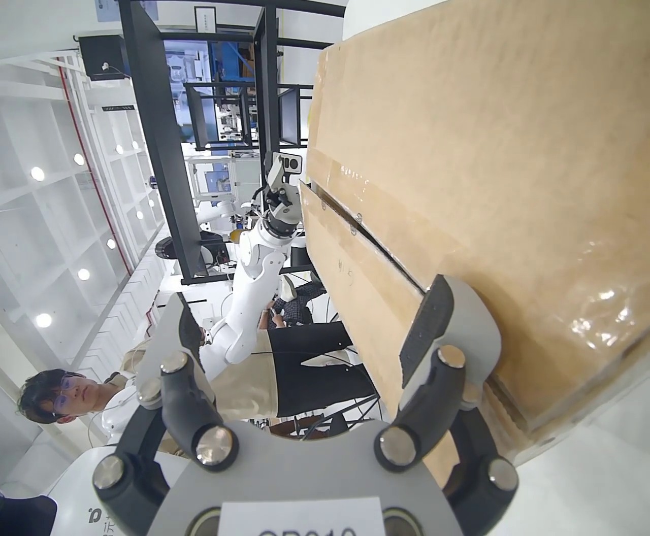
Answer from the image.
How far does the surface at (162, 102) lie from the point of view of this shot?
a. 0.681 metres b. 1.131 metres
a.
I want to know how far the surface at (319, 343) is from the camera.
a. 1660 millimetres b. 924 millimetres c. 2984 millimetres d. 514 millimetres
b.
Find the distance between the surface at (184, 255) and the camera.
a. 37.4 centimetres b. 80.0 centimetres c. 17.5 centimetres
b.
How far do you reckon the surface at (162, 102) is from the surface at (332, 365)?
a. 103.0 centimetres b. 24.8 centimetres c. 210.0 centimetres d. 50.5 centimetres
a.
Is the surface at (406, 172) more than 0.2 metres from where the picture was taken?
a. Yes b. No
b.
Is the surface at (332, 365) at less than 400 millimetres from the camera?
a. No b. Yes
a.
